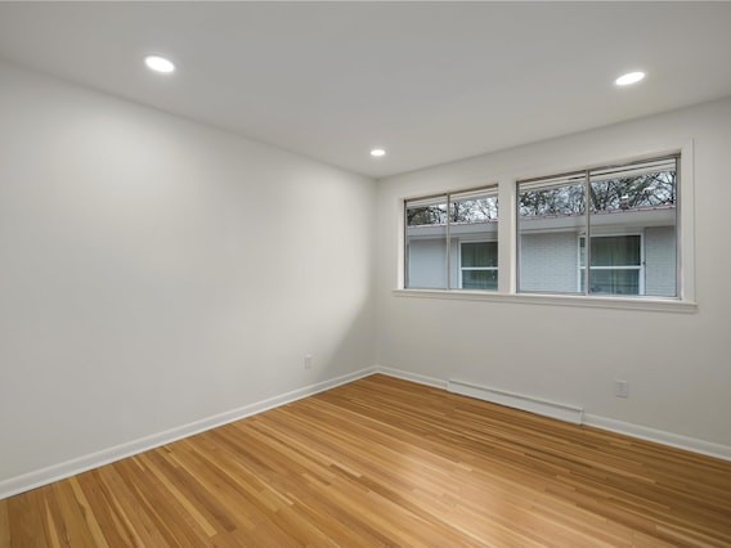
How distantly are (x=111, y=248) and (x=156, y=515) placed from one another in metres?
1.72

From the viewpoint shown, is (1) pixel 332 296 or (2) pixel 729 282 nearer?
(2) pixel 729 282

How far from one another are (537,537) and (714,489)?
1.35 m

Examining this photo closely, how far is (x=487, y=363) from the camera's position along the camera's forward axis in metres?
3.82

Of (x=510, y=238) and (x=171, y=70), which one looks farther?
(x=510, y=238)

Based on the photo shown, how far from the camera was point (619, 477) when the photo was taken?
239 centimetres

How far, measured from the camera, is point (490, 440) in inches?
114

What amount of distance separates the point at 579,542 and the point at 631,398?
1.66 metres

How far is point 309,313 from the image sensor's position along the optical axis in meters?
3.95

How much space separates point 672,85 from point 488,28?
1.55m

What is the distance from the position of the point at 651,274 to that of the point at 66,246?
4.44 meters

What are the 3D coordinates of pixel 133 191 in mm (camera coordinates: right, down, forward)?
(-1705, -608, 2616)

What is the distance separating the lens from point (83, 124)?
239 cm

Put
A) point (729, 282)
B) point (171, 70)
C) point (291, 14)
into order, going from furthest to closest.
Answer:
point (729, 282) → point (171, 70) → point (291, 14)

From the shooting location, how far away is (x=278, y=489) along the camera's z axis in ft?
7.28

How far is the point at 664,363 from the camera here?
2866 millimetres

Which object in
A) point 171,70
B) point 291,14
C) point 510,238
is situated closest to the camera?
point 291,14

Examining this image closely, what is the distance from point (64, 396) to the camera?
2.31 meters

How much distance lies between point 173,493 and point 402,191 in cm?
377

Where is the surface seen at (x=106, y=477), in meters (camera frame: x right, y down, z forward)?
(-1.68, 1.32, 2.31)

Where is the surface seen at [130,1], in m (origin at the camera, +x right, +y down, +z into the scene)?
(-1.10, -1.27, 1.66)

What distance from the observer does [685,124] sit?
280 cm

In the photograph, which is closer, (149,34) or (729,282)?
(149,34)
